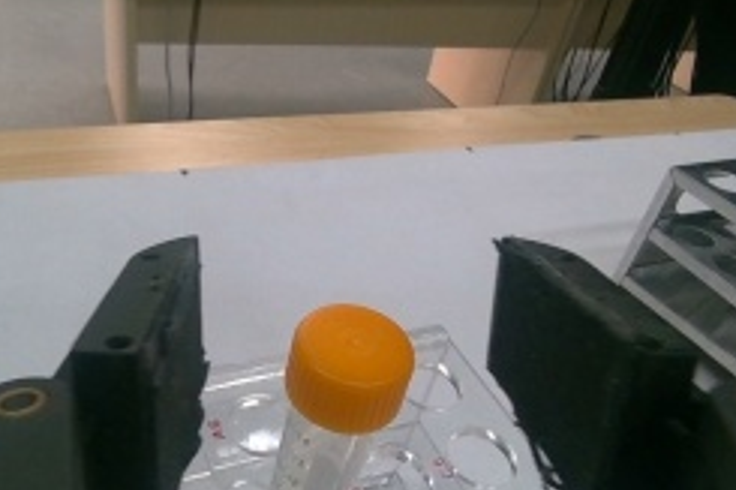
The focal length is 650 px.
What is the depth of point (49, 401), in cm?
7.0
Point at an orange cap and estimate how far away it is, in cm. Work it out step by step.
Location: (346, 371)
Opposite edges: (288, 354), (411, 384)
Span in the image = √((411 - 288)² + (384 - 354)²) = 127 px
Actual span ≈ 2.0 cm
Distance from the camera = focal length × actual span / span in the image = 650 × 2.0 / 127 = 10.2 cm
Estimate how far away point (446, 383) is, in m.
0.176
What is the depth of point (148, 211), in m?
0.346
